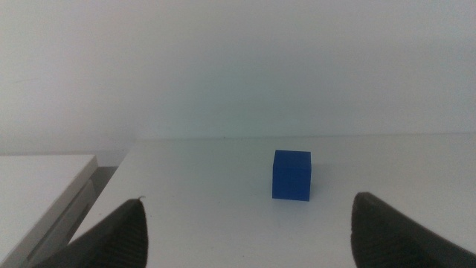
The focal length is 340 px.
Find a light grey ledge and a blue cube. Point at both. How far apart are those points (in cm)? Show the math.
Light grey ledge: at (44, 186), depth ~ 51.6 cm
Blue cube: at (291, 176), depth ~ 44.8 cm
Difference across the image ~ 36.9 cm
Depth difference = 51.6 - 44.8 = 6.8 cm
Total distance = sqrt(difference across the image**2 + depth difference**2) = sqrt(36.9**2 + 6.8**2) = 37.5 cm
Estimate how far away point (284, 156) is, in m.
0.472
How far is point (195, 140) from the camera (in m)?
0.647
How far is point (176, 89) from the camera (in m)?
0.608
